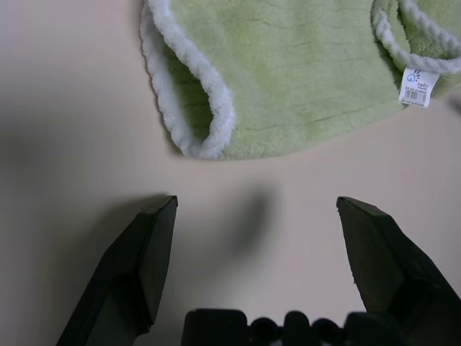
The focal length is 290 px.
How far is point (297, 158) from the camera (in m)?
0.183
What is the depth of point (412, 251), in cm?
7.8
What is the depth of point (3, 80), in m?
0.105
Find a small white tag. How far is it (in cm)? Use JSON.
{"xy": [418, 86], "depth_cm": 18.2}
